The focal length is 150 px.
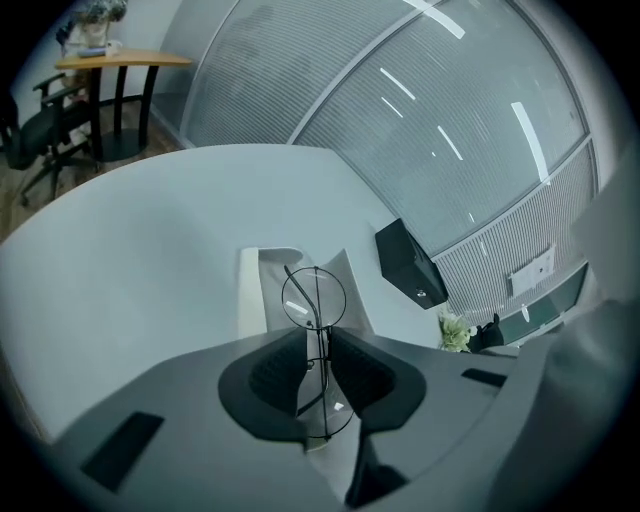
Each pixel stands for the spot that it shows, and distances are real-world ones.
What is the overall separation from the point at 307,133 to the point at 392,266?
0.851 meters

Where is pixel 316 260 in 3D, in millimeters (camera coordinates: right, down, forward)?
(-5, 8, 205)

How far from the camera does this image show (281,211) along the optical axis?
0.210m

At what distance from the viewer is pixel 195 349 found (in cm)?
7.8

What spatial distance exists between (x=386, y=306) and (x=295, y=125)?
989mm

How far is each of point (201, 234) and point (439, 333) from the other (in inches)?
26.43

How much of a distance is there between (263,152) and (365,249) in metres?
0.295

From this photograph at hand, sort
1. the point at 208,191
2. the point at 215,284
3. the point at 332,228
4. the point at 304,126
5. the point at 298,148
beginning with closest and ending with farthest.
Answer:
the point at 215,284, the point at 208,191, the point at 332,228, the point at 298,148, the point at 304,126

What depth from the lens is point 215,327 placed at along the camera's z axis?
0.095 m

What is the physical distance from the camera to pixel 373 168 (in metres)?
0.728

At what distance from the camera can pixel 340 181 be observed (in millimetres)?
466

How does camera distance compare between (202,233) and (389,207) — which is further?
(389,207)

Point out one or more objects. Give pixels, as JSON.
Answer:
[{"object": "thin black wire glasses", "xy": [314, 297]}]

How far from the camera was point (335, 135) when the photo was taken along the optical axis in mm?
685

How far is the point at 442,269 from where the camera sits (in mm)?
919

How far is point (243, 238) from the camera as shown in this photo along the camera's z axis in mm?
150

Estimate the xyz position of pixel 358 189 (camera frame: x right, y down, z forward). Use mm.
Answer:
(154, -261, 570)

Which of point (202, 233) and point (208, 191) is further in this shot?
point (208, 191)
